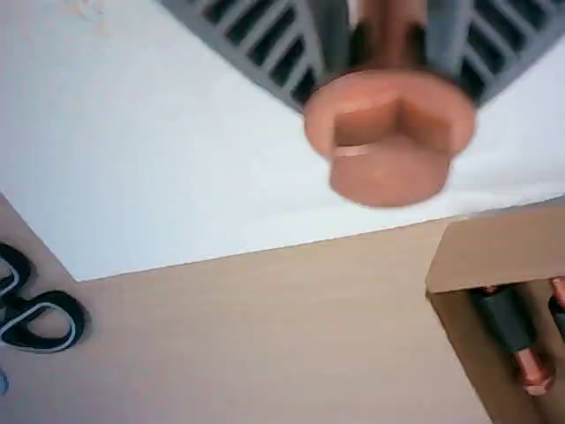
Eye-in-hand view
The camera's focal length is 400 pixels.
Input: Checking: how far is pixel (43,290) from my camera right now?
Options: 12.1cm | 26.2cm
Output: 26.2cm
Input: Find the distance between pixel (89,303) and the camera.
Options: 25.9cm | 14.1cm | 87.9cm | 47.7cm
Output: 25.9cm
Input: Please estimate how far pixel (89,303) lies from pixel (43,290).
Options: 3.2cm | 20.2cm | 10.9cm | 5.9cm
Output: 3.2cm
